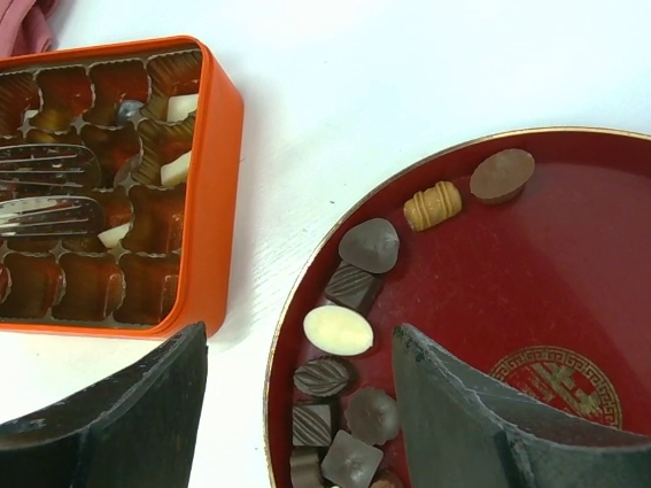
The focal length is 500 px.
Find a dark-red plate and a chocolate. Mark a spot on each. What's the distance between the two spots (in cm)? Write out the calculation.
Dark-red plate: at (601, 287), depth ≈ 26.7 cm
Chocolate: at (371, 408), depth ≈ 26.6 cm
Difference in the image plane ≈ 14.0 cm
Depth difference = 26.7 − 26.6 = 0.1 cm
Distance = √(difference in the image plane² + depth difference²) = √(14.0² + 0.1²) = 14.0 cm
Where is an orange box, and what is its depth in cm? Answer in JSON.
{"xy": [43, 286], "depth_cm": 32.1}
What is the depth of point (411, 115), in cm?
31.7
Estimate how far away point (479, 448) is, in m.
0.076
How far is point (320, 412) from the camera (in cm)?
27.6
